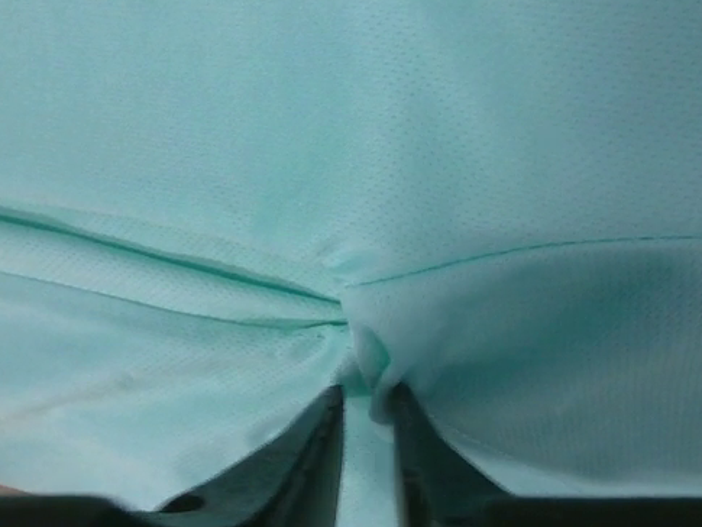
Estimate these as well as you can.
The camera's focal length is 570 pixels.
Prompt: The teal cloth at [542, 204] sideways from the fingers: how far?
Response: Close to 3.5 centimeters to the right.

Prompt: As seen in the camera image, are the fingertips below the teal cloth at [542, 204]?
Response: Yes.

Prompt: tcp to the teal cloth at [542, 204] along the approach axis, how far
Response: Still 0.9 centimeters.

